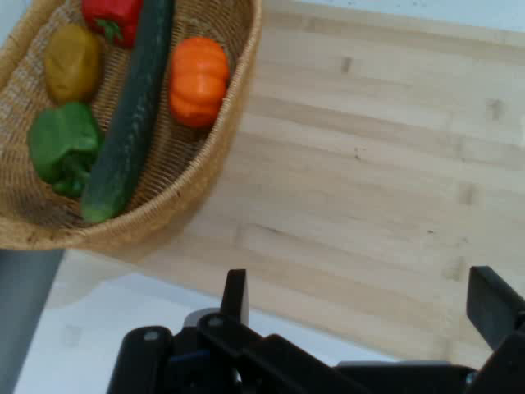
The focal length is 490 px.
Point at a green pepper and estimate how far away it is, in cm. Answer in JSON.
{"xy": [64, 137], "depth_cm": 45.0}
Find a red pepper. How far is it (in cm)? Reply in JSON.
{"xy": [113, 18], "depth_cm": 52.7}
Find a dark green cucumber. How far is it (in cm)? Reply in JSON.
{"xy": [119, 164], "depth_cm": 41.9}
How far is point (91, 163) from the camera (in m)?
0.458
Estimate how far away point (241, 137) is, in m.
0.503
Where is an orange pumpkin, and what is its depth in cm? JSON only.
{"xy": [199, 71], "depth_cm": 44.8}
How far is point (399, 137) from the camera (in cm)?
47.5
